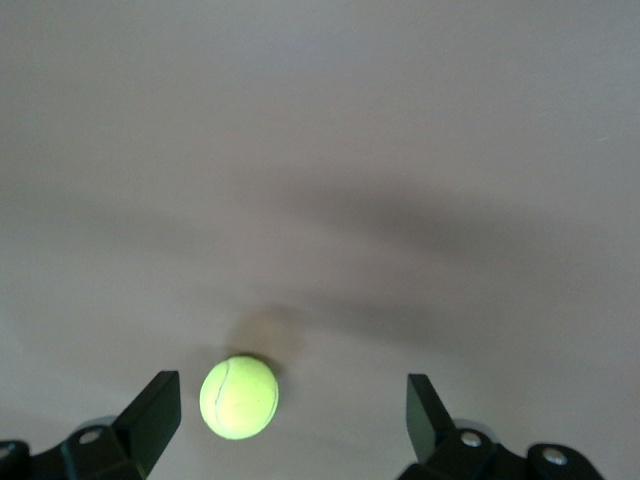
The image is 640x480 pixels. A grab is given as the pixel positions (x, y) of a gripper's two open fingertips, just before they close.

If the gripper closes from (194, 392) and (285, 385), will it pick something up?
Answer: Yes

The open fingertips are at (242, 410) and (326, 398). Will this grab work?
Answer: No

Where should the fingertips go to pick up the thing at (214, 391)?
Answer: [[191, 388], [288, 391]]

